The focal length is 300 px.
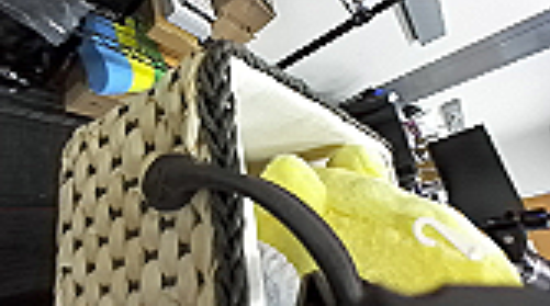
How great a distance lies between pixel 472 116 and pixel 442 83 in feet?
3.477

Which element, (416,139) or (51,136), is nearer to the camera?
(51,136)

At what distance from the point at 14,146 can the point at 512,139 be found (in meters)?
4.890

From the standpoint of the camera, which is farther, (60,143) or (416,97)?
(416,97)

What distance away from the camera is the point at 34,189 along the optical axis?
915mm

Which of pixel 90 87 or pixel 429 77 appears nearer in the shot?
pixel 90 87

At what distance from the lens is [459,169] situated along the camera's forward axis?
6.352 feet

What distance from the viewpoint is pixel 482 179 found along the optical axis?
1.845 m

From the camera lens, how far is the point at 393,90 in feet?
6.597

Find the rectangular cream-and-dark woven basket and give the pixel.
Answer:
(123, 235)

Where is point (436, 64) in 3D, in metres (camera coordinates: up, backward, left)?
(0.540, -1.805, -0.980)

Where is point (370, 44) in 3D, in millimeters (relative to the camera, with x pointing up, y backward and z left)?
(553, -1515, -486)

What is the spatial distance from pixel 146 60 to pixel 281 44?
759 mm

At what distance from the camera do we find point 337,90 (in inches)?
73.59

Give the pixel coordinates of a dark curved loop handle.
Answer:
[251, 189]

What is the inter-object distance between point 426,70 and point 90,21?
1806mm

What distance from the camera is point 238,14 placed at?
2.614 feet

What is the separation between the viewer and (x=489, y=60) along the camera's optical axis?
6.103 feet

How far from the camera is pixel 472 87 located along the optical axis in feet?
7.363
